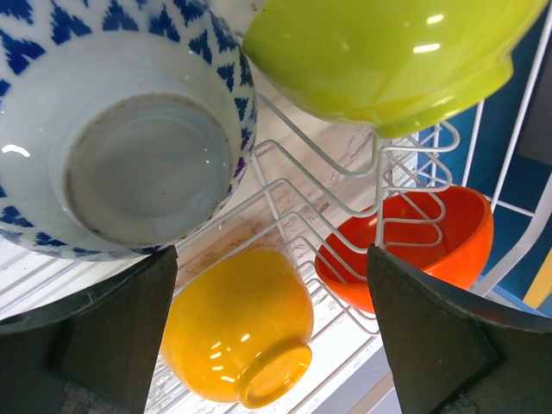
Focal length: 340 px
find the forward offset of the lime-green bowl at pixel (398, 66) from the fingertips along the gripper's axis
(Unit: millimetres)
The lime-green bowl at pixel (398, 66): 16 mm.
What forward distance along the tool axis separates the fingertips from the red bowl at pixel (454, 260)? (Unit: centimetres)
The red bowl at pixel (454, 260): 0.7 cm.
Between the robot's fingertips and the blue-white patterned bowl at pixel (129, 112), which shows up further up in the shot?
In the shot, the blue-white patterned bowl at pixel (129, 112) appears further up.
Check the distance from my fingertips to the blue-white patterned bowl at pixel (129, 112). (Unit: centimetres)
Estimated at 8.6 cm.
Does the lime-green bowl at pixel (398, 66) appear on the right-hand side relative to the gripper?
yep
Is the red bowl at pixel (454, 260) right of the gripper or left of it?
I'm going with right.
